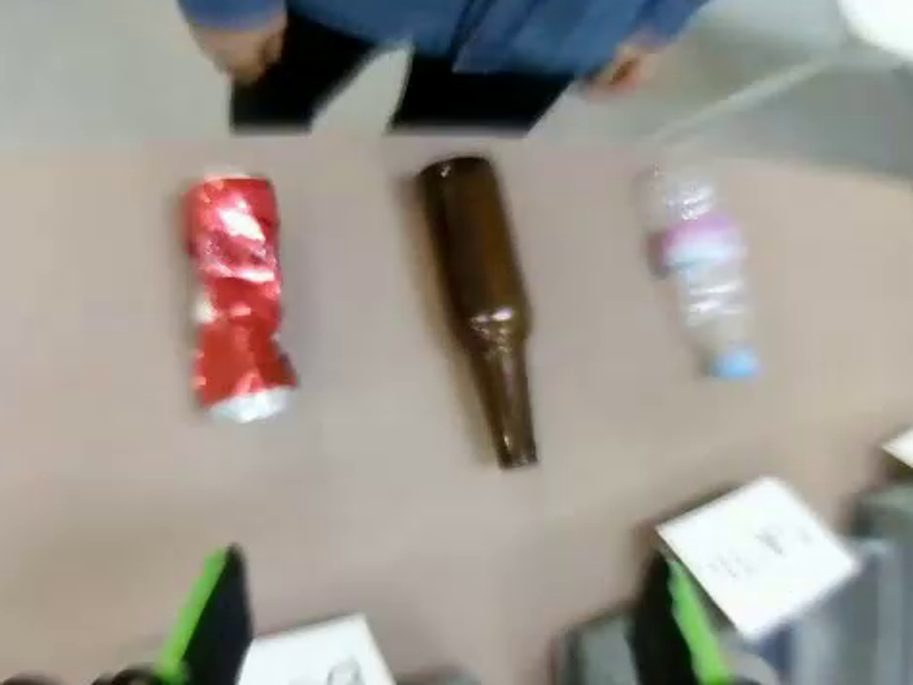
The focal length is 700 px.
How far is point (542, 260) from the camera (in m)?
0.481
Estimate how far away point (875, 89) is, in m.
2.214
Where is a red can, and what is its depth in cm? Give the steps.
Position in the image: (235, 297)
Edge pixels: (231, 175), (246, 420)
Apparent size = √((246 − 231)² + (420 − 175)²) = 245 px
Real size ≈ 13.3 cm
Depth = focal length × real size ÷ apparent size = 700 × 13.3 ÷ 245 = 38.0 cm
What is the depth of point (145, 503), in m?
0.374
